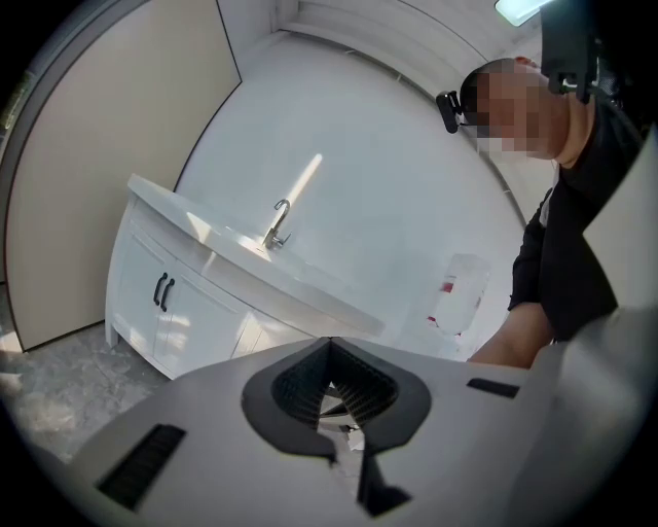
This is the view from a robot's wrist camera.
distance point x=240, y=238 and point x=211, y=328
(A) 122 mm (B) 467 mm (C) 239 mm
(B) 467 mm
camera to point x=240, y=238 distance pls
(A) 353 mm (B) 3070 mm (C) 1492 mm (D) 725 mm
(D) 725 mm
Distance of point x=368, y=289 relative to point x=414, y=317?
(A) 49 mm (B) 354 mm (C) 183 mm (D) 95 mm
(B) 354 mm
